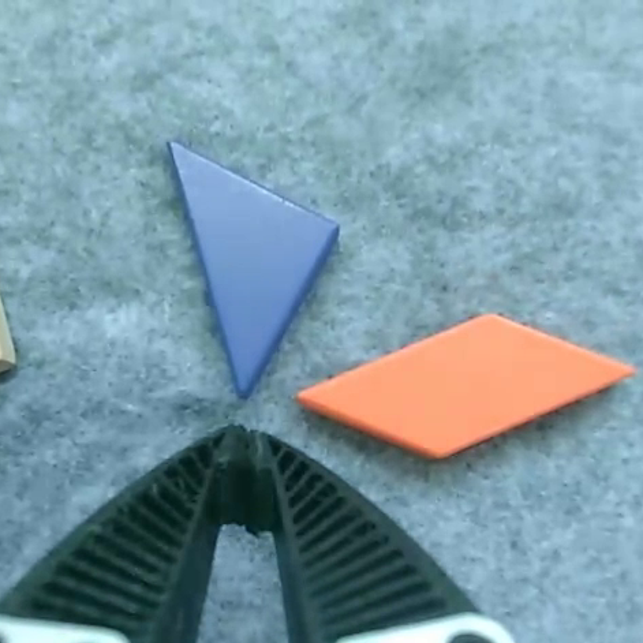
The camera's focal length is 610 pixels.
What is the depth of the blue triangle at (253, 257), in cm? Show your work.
Physical size ≈ 3.4 cm
Endpoints: (203, 271), (338, 234)
Apparent size = √((338 − 203)² + (271 − 234)²) = 140 px
Depth = focal length × physical size / apparent size = 610 × 3.4 / 140 = 14.8 cm
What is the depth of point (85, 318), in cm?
15.4
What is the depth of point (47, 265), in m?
0.16
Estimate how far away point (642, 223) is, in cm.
16.0
